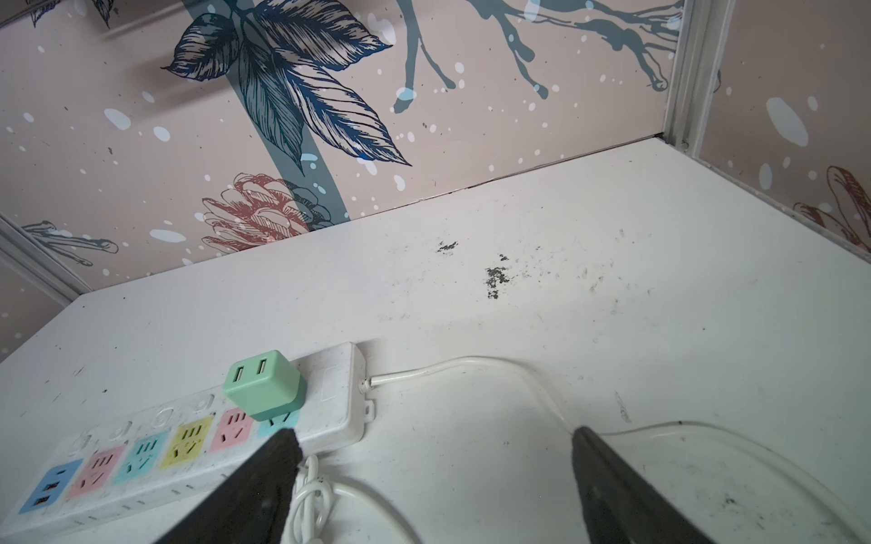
### From the camera's view, if the gripper moved a little rightward, would the space between it and the power strip get larger or smaller?
larger

### To grab the teal plug, should the operator jog the gripper to the left or right, as seen in the camera image?
left

### Is it false that the power strip sits right of the photo's centre?
yes

